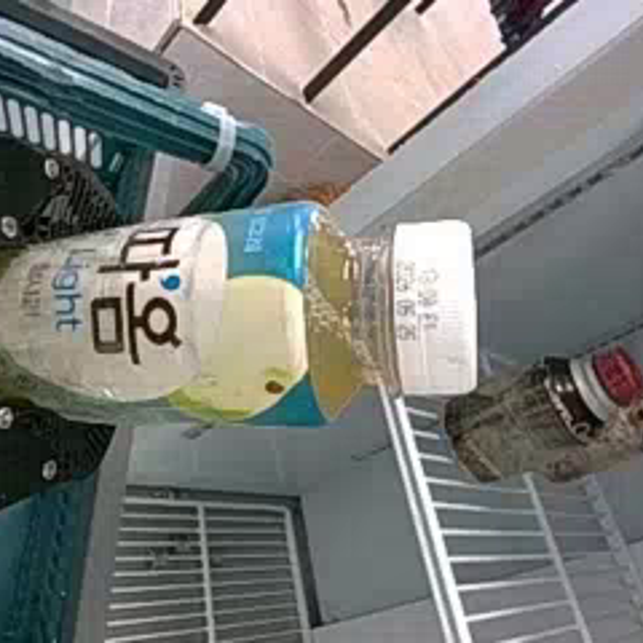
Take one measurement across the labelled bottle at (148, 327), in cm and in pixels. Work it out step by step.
Physical span ~ 4.8 cm
Edge pixels: (148, 223), (148, 421)
Apparent span = 421 - 223 = 198 px
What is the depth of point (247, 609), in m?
0.765
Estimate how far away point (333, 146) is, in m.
1.289
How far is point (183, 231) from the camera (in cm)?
13.4
